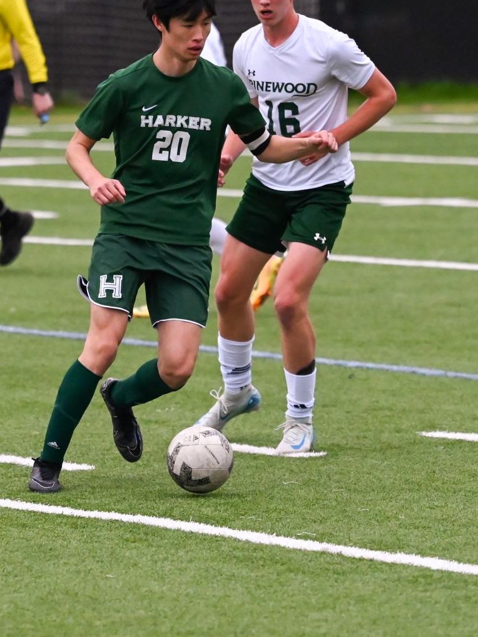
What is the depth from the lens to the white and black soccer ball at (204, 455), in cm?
1214.8
